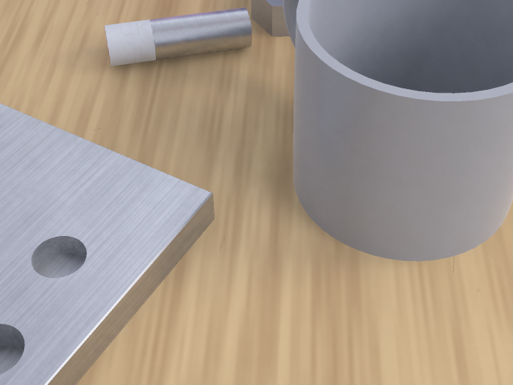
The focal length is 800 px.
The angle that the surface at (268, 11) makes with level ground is 90°.
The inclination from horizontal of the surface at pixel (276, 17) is 90°.
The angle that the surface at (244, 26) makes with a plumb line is 39°.
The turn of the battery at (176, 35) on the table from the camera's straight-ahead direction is 77°.
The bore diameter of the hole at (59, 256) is 1.8 centimeters.
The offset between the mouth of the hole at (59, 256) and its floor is 0.9 centimeters.
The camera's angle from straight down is 44°.
